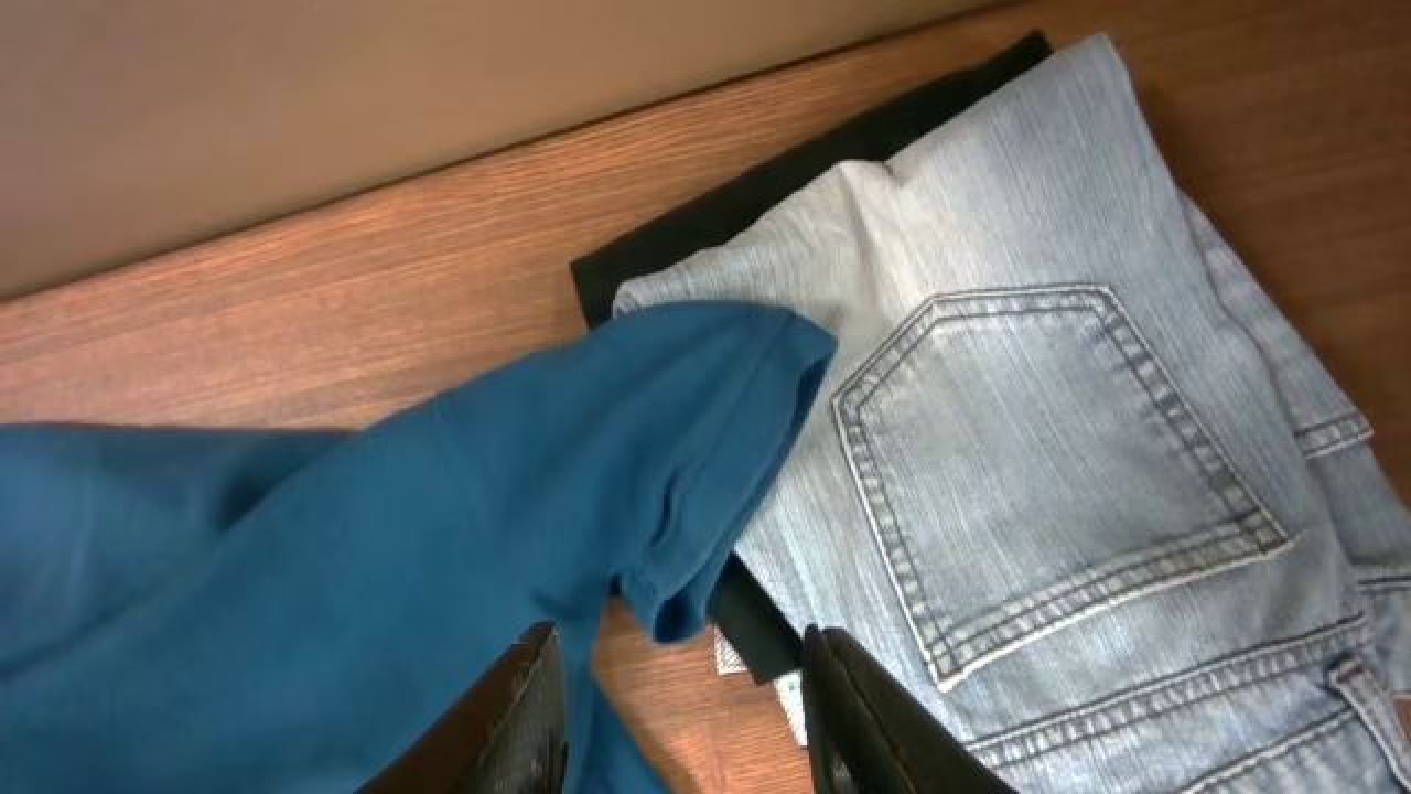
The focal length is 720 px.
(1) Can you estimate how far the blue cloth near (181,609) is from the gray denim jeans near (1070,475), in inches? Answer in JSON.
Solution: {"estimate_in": 14.2}
